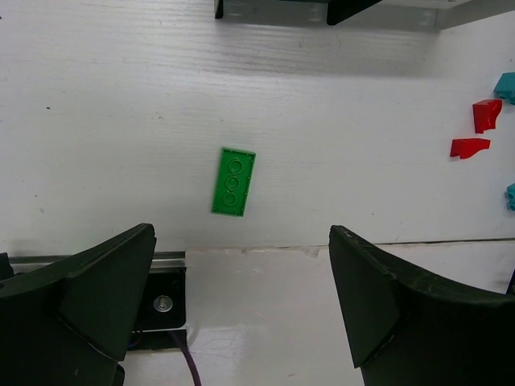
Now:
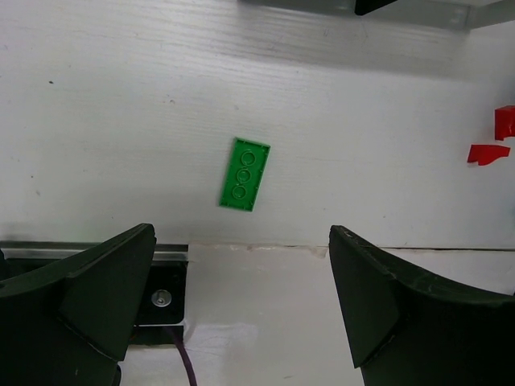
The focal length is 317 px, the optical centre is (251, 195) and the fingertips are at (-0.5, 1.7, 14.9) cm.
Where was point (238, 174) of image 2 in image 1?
[228, 182]
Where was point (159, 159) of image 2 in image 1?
[152, 172]
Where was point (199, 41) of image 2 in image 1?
[182, 60]
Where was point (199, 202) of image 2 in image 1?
[192, 210]
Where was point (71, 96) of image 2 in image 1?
[67, 119]
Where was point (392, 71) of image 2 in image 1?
[368, 75]
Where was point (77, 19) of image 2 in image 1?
[68, 49]
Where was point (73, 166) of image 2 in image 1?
[73, 184]
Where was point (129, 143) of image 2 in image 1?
[123, 159]
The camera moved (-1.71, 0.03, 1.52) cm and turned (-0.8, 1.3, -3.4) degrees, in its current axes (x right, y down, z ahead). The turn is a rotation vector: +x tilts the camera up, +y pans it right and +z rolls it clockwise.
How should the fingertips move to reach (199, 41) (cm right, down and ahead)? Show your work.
In image 1: (182, 60)
Lens distortion: small
Corrected for the turn = (182, 60) rotated by (0.8, -1.3, 3.4) degrees = (182, 50)
Parallax in x = 182 - 199 = -17 px
Pixels from centre = 182 - 251 = -69 px
Depth = (focal length * move right - pixels from centre * move ahead) / parallax = (317 * (-1.71) - (-69) * 1.52) / (-17) = (-542.07 - (-104.88)) / (-17) = -437.19 / (-17) = 25.7 cm
Right of the camera ≈ -4.2 cm
Down from the camera ≈ -12.7 cm
Offset = (right, down, depth) - fingertips = (-4.2, -12.7, 25.7) - (-0.5, 1.7, 14.9) = (-3.7, -14.4, 10.8) cm
Between the fingers? no
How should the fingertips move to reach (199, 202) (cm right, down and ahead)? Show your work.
In image 1: (192, 210)
Lens distortion: small
Corrected for the turn = (192, 210) rotated by (0.8, -1.3, 3.4) degrees = (184, 202)
Parallax in x = 184 - 199 = -15 px
Pixels from centre = 184 - 251 = -67 px
Depth = (focal length * move right - pixels from centre * move ahead) / parallax = (317 * (-1.71) - (-67) * 1.52) / (-15) = (-542.07 - (-101.84)) / (-15) = -440.23 / (-15) = 29.3 cm
Right of the camera = (x - centre x) * depth / focal length = (199 - 251) * 29.3 / 317 = -4.8 cm
Down from the camera = (y - centre y) * depth / focal length = (202 - 195) * 29.3 / 317 = 0.6 cm
Offset = (right, down, depth) - fingertips = (-4.8, 0.6, 29.3) - (-0.5, 1.7, 14.9) = (-4.3, -1.1, 14.4) cm
Between the fingers? no
